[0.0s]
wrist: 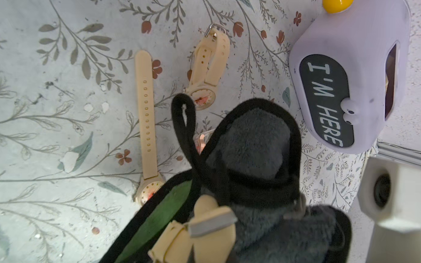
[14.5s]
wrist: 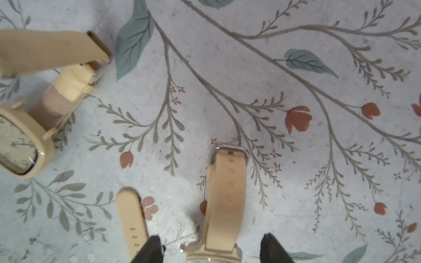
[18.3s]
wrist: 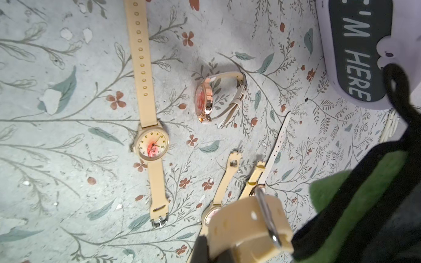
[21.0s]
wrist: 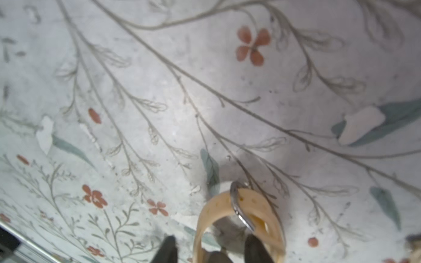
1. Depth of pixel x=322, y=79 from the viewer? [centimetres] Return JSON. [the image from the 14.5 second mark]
{"result_cm": 11.1}
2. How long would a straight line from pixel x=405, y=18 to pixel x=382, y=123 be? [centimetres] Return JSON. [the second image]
{"result_cm": 5.3}
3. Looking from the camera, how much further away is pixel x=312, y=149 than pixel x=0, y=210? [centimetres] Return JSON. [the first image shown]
{"result_cm": 23.9}
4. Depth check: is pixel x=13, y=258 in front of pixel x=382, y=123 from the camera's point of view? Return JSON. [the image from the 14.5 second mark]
{"result": false}
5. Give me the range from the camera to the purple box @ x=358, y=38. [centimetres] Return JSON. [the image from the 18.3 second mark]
{"result_cm": 21.6}
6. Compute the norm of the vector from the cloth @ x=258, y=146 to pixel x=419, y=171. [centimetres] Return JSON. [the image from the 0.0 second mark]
{"result_cm": 7.7}
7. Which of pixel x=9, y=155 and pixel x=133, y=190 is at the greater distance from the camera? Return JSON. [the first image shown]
{"result": "pixel x=133, y=190"}
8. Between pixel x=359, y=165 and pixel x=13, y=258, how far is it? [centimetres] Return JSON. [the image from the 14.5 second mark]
{"result_cm": 22.9}
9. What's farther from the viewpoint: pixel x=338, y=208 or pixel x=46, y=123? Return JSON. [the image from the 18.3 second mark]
{"result": "pixel x=46, y=123"}
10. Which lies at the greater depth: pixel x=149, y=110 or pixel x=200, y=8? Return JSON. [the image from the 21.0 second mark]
{"result": "pixel x=149, y=110"}
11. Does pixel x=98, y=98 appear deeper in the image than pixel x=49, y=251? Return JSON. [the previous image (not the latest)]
{"result": false}
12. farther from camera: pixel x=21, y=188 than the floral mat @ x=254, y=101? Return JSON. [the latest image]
{"result": true}
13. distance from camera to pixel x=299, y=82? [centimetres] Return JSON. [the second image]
{"result_cm": 11.1}
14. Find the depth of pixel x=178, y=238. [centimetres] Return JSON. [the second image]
{"result_cm": 13.4}
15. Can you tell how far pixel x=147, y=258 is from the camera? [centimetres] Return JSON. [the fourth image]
{"result_cm": 16.8}
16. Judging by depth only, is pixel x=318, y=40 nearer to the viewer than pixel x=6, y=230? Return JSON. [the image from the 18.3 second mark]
{"result": false}
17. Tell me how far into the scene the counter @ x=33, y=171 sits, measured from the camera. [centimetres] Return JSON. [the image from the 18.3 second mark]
{"result_cm": 15.1}
